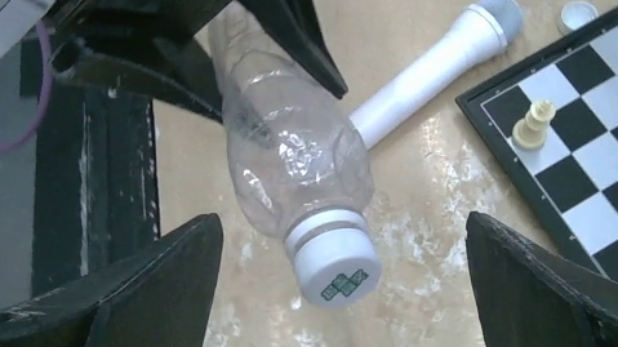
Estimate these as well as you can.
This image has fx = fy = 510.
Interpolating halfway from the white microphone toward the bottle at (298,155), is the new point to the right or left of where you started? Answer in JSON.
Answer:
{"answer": "left"}
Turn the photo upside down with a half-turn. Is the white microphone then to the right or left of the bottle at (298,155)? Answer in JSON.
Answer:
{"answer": "left"}
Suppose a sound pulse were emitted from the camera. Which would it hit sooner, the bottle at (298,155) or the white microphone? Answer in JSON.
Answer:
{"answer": "the bottle"}
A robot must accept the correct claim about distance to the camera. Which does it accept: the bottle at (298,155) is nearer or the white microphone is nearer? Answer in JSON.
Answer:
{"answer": "the bottle is nearer"}
